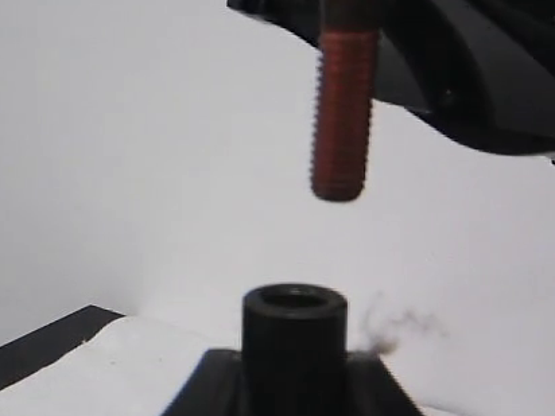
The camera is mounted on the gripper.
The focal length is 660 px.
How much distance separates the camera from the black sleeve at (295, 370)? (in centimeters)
10.1cm

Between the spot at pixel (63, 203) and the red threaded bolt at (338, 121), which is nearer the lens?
the red threaded bolt at (338, 121)

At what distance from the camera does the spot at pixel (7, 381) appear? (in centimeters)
69.0cm

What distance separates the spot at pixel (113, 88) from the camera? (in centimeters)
74.2cm

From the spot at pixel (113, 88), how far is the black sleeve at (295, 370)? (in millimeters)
686mm

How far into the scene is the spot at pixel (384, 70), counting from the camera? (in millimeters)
157mm

